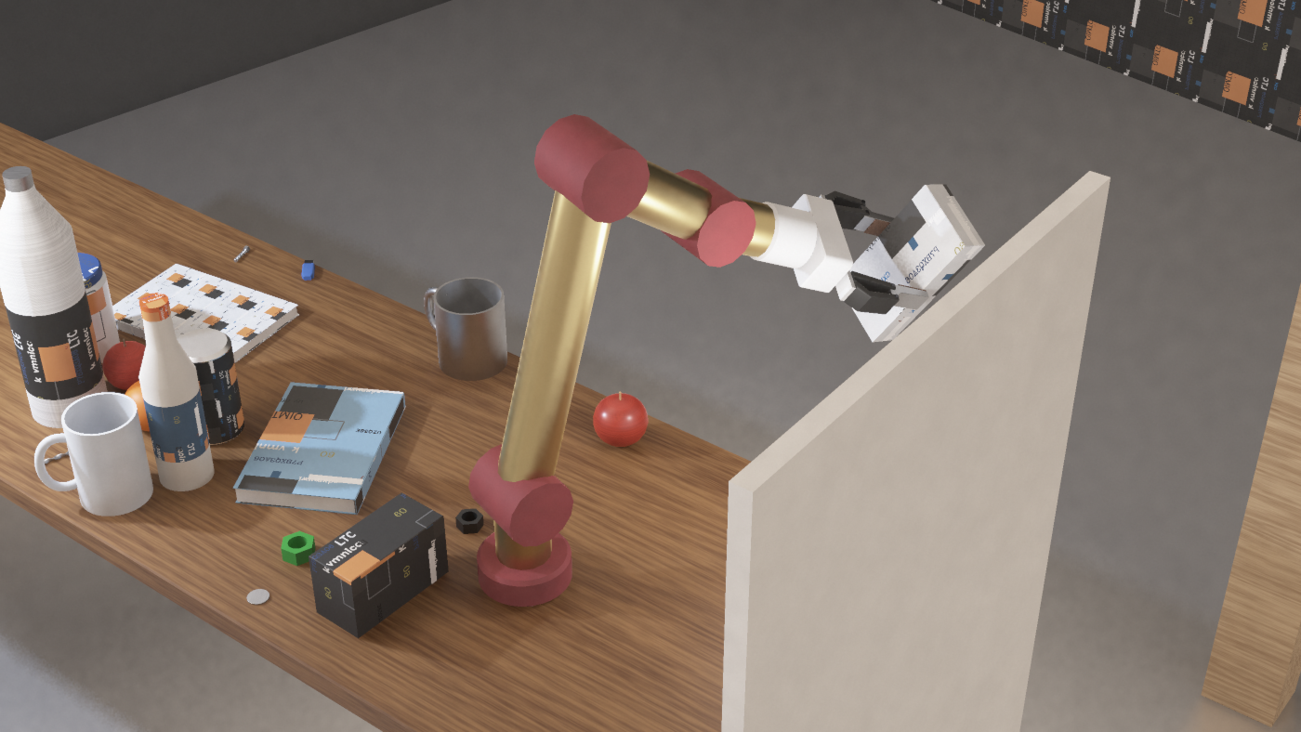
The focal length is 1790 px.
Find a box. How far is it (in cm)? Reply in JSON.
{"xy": [379, 565], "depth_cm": 176.9}
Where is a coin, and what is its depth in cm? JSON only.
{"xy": [257, 596], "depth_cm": 183.4}
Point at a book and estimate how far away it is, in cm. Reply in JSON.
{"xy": [321, 449], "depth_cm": 200.6}
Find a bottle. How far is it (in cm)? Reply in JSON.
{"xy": [45, 301], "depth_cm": 197.8}
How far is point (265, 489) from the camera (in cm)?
194.7
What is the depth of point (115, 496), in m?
1.931
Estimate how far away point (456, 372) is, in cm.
214.8
